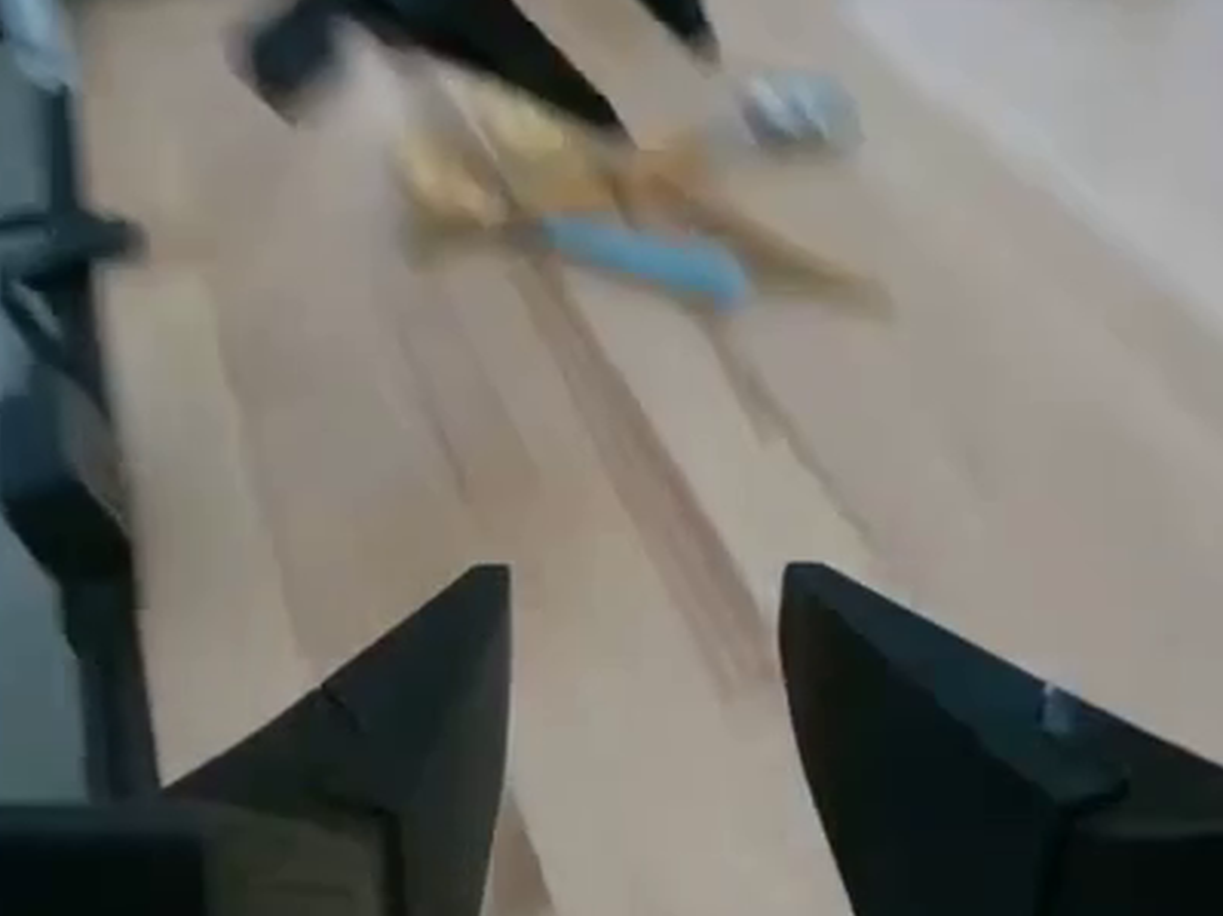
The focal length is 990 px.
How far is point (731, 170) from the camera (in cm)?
46.6
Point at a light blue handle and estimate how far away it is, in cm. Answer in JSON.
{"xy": [681, 261], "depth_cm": 41.3}
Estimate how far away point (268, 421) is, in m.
0.363
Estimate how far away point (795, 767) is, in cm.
27.7
